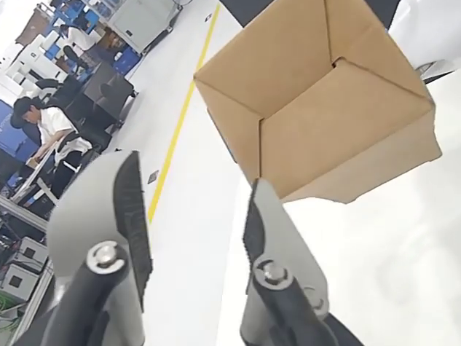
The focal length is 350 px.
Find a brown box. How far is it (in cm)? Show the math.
Location: (313, 100)
Edge pixels: (236, 161), (396, 47)
Span in the image = √((396 − 236)² + (161 − 47)²) = 196 px
True span ≈ 8.3 cm
Distance = focal length × true span ÷ span in the image = 350 × 8.3 ÷ 196 = 14.8 cm
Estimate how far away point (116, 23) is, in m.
5.968
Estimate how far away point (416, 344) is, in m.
0.393
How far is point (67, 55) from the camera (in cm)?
495.7
